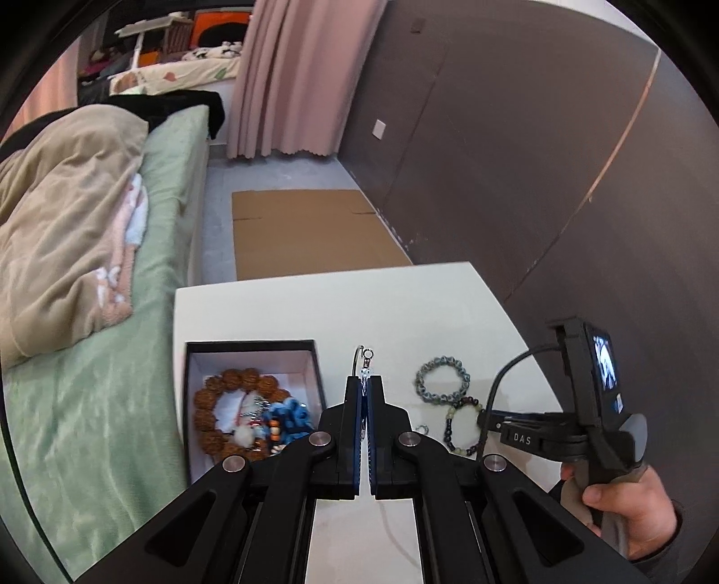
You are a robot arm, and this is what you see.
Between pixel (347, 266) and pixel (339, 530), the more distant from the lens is pixel (347, 266).
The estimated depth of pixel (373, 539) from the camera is 0.176 m.
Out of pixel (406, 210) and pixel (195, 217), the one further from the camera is pixel (406, 210).
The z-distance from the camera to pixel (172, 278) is 0.311 m.
